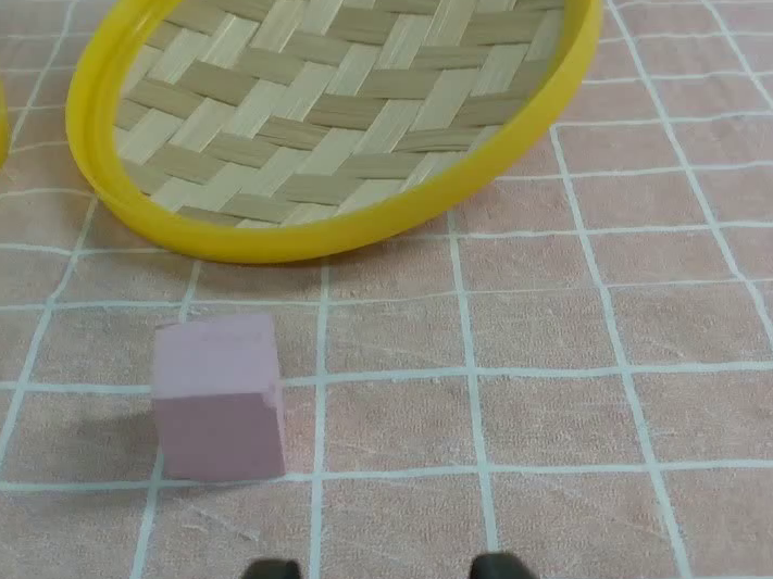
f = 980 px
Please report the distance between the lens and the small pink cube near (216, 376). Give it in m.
approx. 0.269 m
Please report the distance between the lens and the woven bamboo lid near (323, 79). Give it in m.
approx. 0.425 m
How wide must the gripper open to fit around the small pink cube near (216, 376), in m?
approx. 0.034 m
